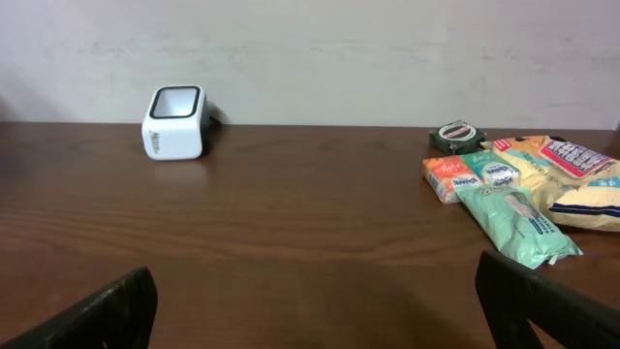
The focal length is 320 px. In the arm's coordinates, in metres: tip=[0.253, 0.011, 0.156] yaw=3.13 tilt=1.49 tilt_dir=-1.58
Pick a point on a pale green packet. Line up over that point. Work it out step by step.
Pale green packet: at (528, 238)
Where the gripper would land: below the image
Gap right in the image ≈ 0.213 m
Gap up in the image ≈ 0.167 m
Image right, in the arm's axes = (cos(yaw), sin(yaw)) = (cos(3.13), sin(3.13)) = (-1.000, 0.012)
Image up, in the arm's axes = (-sin(yaw), cos(yaw)) = (-0.012, -1.000)
Move = gap right * image right + gap up * image up = 0.213 * (-1.000, 0.012) + 0.167 * (-0.012, -1.000) = (-0.215, -0.164) m
Goal = tip + move = (0.253, 0.011) + (-0.215, -0.164) = (0.038, -0.153) m
Distance to move = sqrt((-0.215)^2 + (-0.164)^2) = 0.270 m
Lined up before the move (within 0.02 m)? 0.270 >= 0.02, so no
